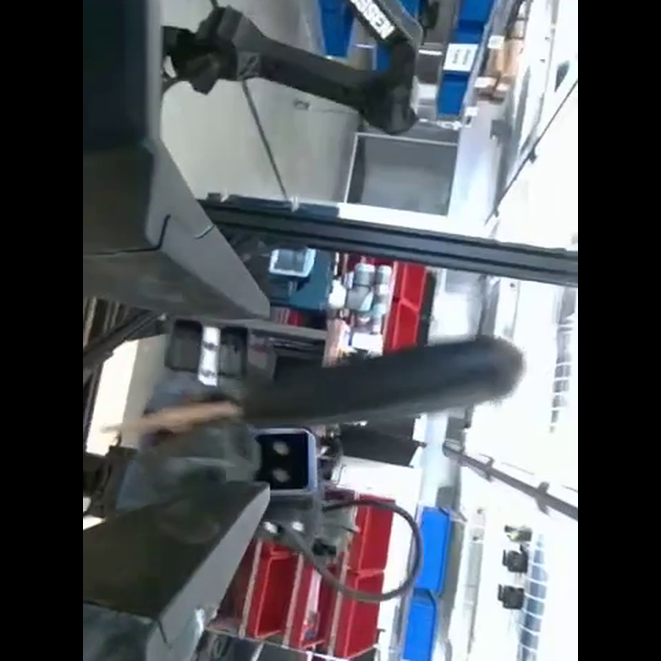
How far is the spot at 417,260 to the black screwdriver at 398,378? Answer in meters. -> roughly 0.4 m
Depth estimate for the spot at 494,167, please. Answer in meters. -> roughly 4.8 m
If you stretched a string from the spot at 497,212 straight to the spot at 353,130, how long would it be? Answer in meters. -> roughly 1.8 m
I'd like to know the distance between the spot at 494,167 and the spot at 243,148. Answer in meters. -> roughly 3.0 m
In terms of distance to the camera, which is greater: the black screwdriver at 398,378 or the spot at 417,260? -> the spot at 417,260
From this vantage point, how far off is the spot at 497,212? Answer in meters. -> roughly 4.8 m
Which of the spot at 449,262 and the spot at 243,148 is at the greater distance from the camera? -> the spot at 243,148
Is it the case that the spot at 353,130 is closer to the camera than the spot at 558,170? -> no
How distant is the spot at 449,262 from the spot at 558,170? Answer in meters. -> roughly 4.1 m
